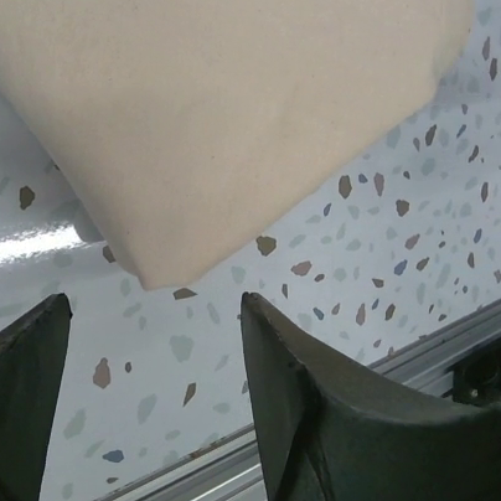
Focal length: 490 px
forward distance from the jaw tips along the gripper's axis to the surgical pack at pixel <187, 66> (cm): 10.8
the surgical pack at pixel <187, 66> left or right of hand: right
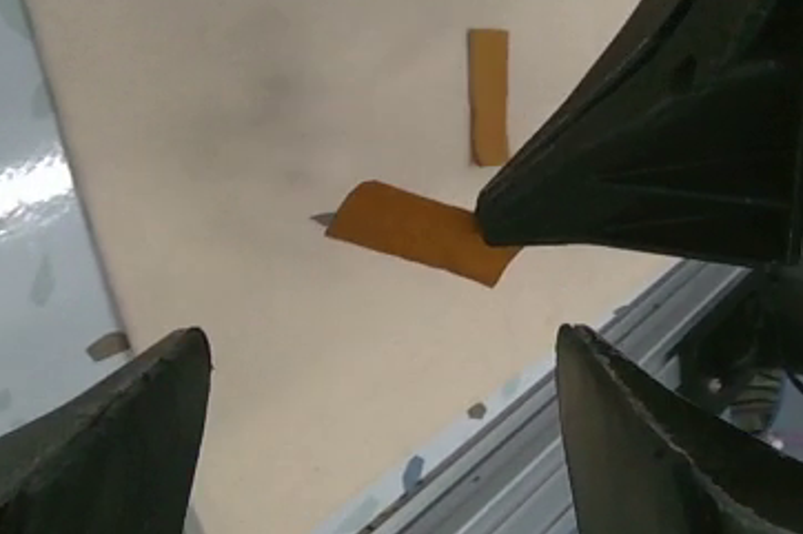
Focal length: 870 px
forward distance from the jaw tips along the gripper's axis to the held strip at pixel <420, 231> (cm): 7.0
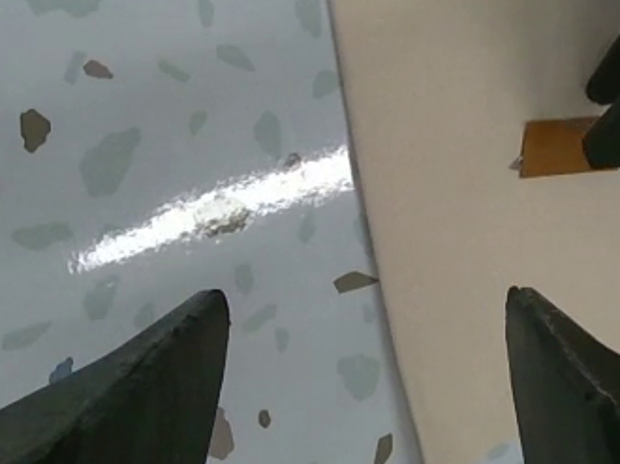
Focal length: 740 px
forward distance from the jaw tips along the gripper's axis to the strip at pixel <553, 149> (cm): 13.7
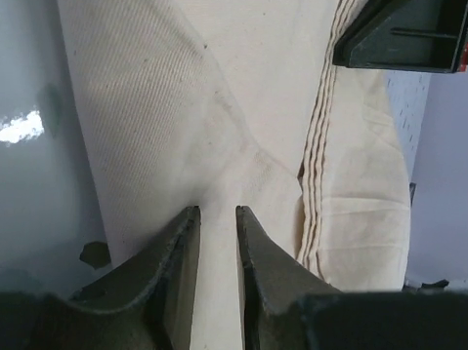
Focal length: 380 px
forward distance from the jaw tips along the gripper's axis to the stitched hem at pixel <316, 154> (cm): 8.0
